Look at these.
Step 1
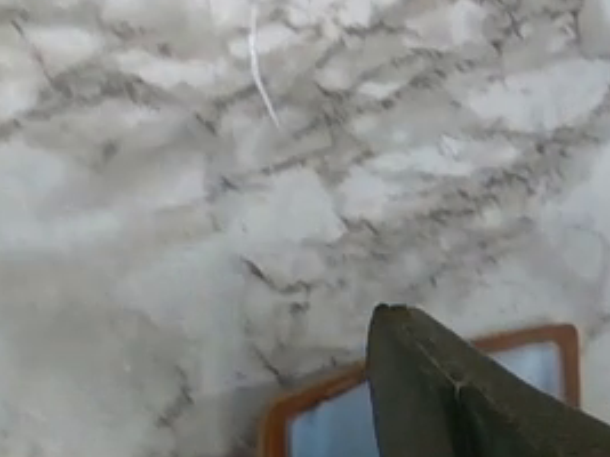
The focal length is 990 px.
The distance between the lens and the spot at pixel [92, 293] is 297 mm.
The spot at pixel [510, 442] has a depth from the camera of 94 mm.
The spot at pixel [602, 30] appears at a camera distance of 403 mm.
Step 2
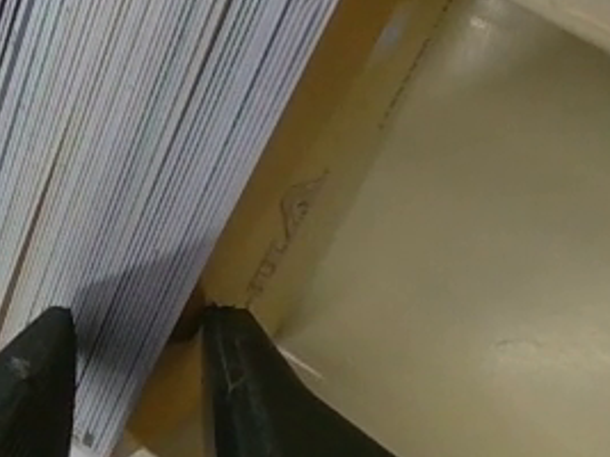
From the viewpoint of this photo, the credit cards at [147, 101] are 128 mm away.
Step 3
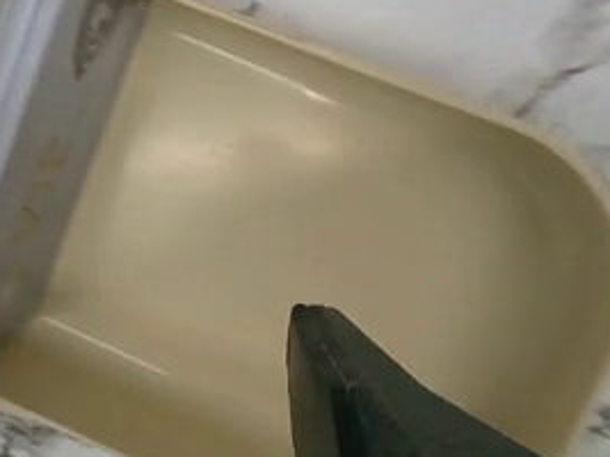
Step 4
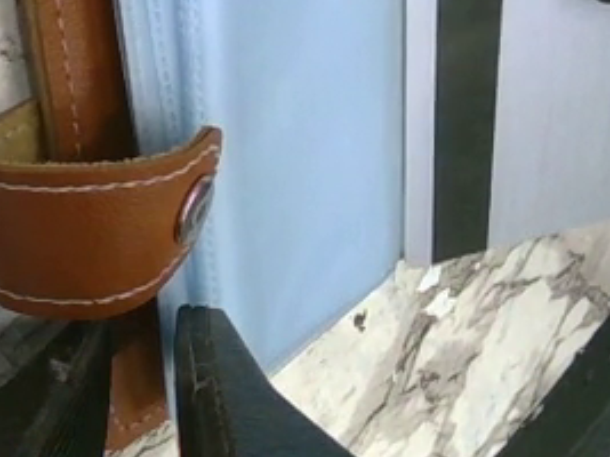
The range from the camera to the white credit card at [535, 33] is 187 mm.
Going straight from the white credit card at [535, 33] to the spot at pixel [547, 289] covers 109 mm.
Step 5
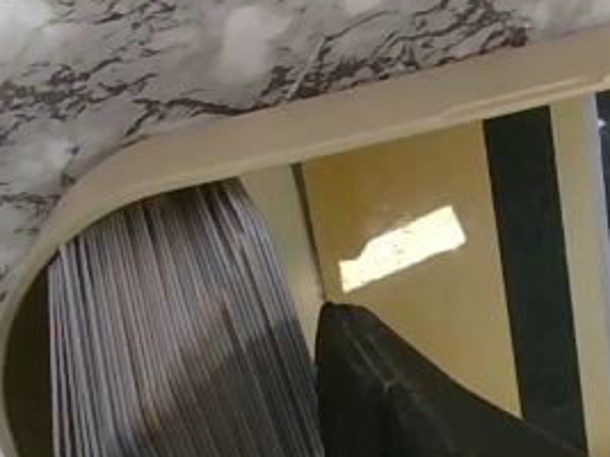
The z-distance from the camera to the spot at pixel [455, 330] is 207 mm.
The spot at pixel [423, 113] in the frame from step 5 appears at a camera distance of 161 mm.
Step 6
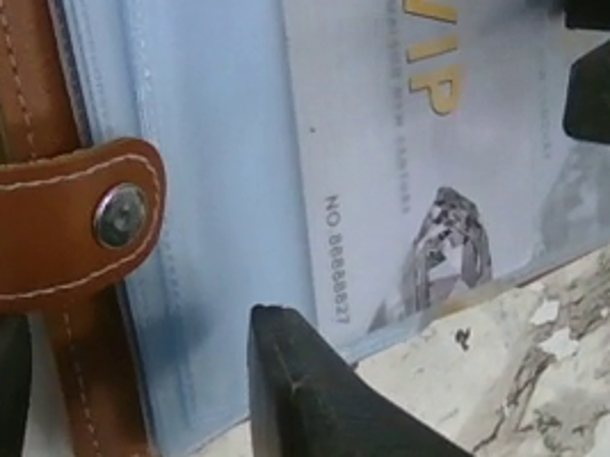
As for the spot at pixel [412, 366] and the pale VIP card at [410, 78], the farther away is the spot at pixel [412, 366].
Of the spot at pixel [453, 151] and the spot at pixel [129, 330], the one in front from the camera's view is the spot at pixel [129, 330].
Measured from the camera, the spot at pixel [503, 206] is 200 mm away.
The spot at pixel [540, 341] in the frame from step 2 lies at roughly 182 mm from the camera.
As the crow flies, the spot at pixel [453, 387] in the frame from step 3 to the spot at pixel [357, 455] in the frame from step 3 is 159 mm.
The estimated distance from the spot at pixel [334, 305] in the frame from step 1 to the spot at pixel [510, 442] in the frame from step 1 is 249 mm.
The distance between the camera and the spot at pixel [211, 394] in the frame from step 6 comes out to 165 mm.
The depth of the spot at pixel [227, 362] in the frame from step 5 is 149 mm.
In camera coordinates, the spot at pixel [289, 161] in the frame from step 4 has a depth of 158 mm.
